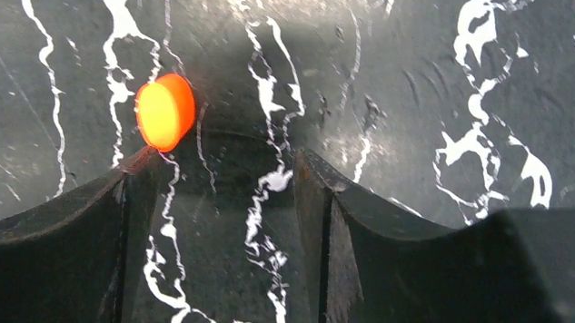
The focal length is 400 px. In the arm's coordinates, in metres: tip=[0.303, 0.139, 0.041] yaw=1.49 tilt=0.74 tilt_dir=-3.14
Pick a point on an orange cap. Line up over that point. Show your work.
Orange cap: at (164, 111)
Where the gripper would land: (231, 140)
Offset right in the image ≈ -0.021 m
Offset up in the image ≈ 0.017 m
Image right, in the arm's axes = (cos(yaw), sin(yaw)) = (cos(1.49), sin(1.49)) = (0.081, 0.997)
Image up, in the arm's axes = (-sin(yaw), cos(yaw)) = (-0.997, 0.081)
Move = offset right × image right + offset up × image up = -0.021 × (0.081, 0.997) + 0.017 × (-0.997, 0.081) = (-0.019, -0.020) m
New position = tip + move = (0.303, 0.139) + (-0.019, -0.020) = (0.284, 0.119) m
Length of the move = √((-0.019)² + (-0.020)²) = 0.028 m
Already lined up (within 0.02 m)? 0.028 ≥ 0.02, so no
